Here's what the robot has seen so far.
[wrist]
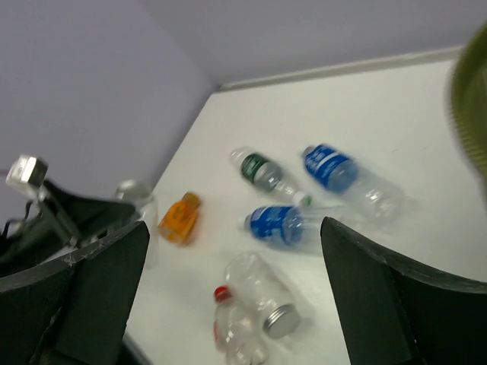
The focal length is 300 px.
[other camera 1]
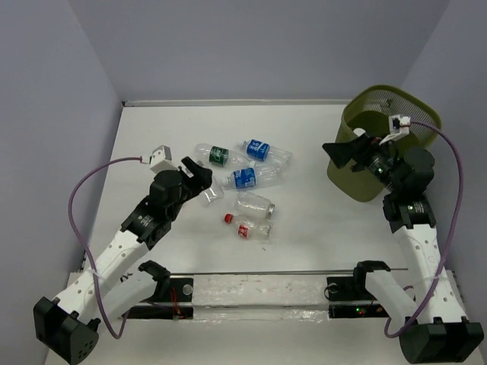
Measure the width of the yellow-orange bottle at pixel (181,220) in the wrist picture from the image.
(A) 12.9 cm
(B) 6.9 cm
(B)

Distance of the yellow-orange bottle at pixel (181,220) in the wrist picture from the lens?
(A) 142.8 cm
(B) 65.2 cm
(B)

